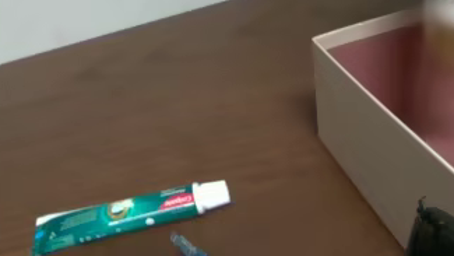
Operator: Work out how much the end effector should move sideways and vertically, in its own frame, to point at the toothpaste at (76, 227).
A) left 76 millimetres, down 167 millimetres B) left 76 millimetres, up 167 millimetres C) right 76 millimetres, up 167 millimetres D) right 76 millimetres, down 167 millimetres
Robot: A) left 76 millimetres, down 167 millimetres
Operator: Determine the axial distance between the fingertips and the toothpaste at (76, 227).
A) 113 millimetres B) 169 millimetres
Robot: B) 169 millimetres
